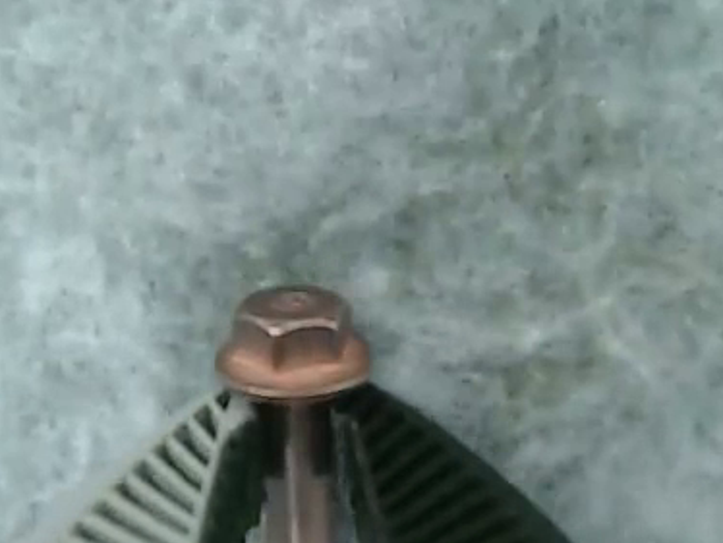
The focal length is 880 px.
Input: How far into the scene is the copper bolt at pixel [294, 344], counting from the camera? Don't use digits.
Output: five inches
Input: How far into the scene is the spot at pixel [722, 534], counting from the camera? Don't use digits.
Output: six inches
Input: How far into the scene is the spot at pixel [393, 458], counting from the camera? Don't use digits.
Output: four inches
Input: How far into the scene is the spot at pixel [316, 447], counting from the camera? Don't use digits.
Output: five inches
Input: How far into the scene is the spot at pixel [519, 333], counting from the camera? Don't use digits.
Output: five inches
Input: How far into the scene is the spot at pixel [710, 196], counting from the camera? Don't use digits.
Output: five inches
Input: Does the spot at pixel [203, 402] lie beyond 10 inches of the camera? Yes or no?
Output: no
